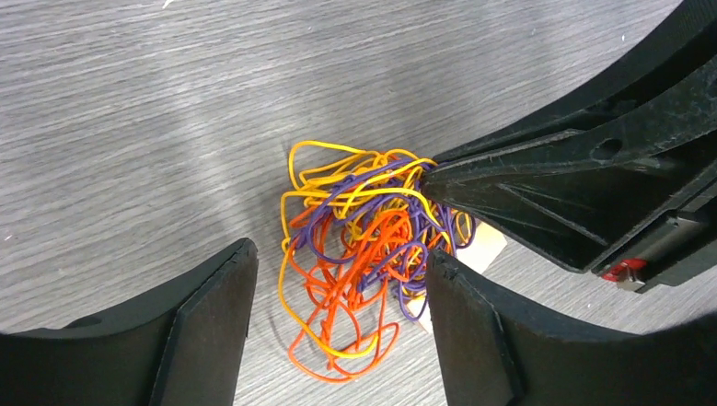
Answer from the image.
Question: Is it the surface at (420, 65) or the surface at (501, 331) that's closer to the camera?
Answer: surface at (501, 331)

Question: How far away does the surface at (63, 186) sit from the point where this was shot (m)? Just the number.
Answer: 0.159

Question: So how far is the surface at (606, 325) from the surface at (420, 65) (m)? Just the number.
Answer: 0.252

Question: Give me the depth of the surface at (478, 400). Answer in m. Just the number.
Answer: 0.090

Question: whether the surface at (462, 210) is farther from the viewer than the surface at (606, 325)
Write 1 for yes and 0 for no.
Answer: 0

